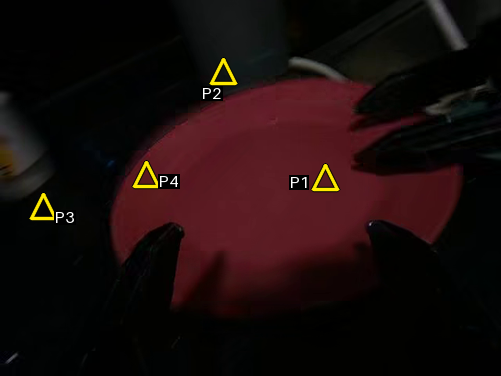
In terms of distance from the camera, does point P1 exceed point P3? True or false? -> False
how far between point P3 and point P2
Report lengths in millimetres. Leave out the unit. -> 219
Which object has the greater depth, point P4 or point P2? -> point P2
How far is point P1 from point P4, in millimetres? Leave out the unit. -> 123
